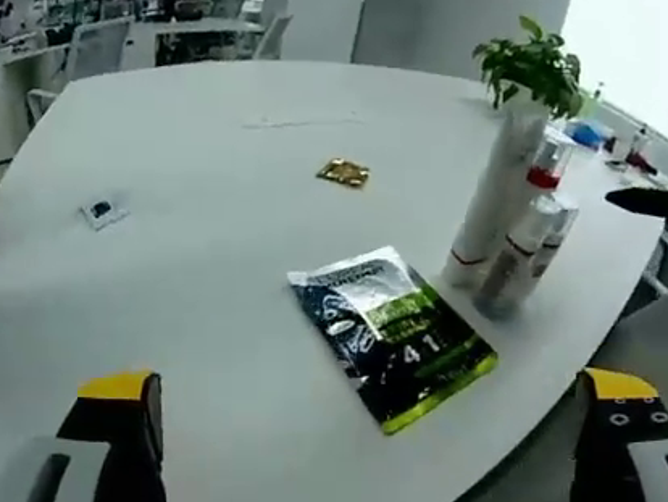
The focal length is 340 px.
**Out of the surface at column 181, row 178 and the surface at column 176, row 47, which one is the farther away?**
That's the surface at column 176, row 47.

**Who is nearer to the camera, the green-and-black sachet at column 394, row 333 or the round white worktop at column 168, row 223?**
The green-and-black sachet.

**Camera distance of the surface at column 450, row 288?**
It's about 32.3cm away.

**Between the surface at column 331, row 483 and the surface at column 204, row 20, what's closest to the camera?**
That would be the surface at column 331, row 483.

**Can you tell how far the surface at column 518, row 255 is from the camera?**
Around 25.0cm.

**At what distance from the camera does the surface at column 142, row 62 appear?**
Estimated at 175.4cm.

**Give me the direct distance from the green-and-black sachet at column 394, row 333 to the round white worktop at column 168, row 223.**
About 25.3cm apart.

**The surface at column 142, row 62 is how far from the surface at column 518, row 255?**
The distance is about 241.7cm.

